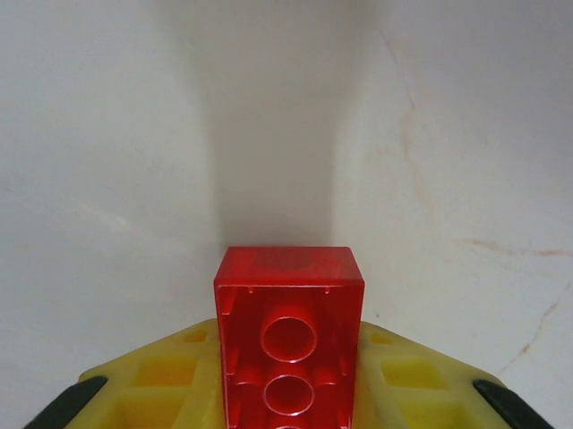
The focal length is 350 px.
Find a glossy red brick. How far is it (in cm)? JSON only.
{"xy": [288, 331], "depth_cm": 7.7}
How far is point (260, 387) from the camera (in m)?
0.080
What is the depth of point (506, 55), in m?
0.093
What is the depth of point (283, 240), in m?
0.108
